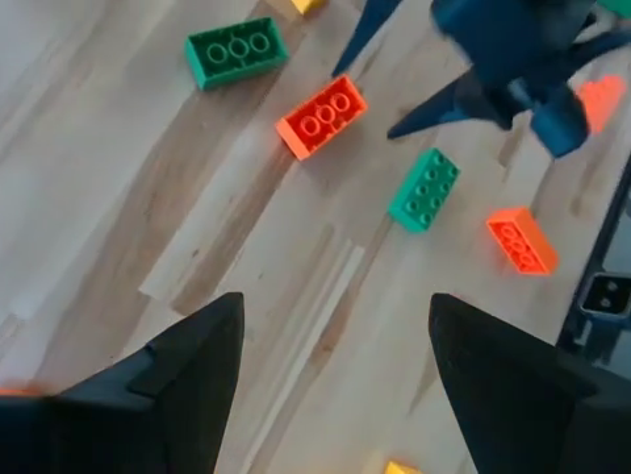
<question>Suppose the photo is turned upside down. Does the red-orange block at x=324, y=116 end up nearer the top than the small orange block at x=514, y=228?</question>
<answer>no</answer>
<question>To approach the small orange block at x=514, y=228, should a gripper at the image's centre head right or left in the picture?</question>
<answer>right</answer>
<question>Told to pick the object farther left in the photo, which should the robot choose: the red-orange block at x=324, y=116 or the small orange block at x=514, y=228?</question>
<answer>the red-orange block</answer>
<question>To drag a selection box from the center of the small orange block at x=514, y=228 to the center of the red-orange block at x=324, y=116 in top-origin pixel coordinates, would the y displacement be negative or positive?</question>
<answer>negative</answer>
